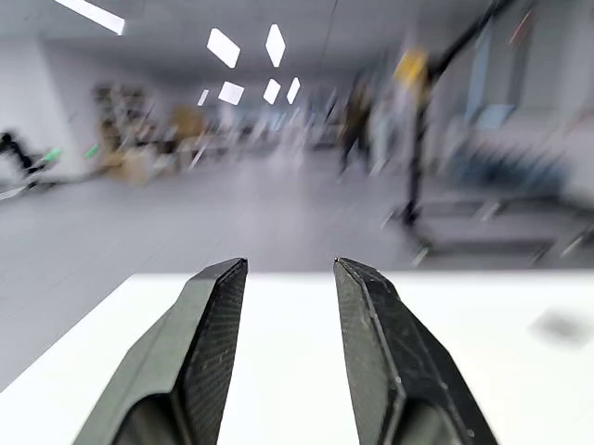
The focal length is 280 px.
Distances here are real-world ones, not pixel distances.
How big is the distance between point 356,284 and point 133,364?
0.176 feet

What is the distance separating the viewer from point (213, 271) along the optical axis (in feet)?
0.257

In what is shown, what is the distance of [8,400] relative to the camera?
1.041 ft

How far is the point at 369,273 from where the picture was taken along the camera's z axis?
0.260 feet

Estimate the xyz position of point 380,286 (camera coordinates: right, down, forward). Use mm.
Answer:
(22, 12, 73)

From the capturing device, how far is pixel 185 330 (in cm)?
6.0

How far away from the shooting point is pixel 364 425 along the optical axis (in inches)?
2.60

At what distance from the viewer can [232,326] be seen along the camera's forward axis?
0.259ft

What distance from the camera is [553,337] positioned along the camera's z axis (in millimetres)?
372

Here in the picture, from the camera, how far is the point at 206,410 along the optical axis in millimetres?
62

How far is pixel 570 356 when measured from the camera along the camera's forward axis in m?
0.341

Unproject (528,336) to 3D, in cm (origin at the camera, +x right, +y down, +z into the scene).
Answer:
(31.0, 12.6, 37.6)

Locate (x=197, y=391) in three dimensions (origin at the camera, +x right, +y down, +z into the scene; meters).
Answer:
(-0.020, 0.030, 0.057)
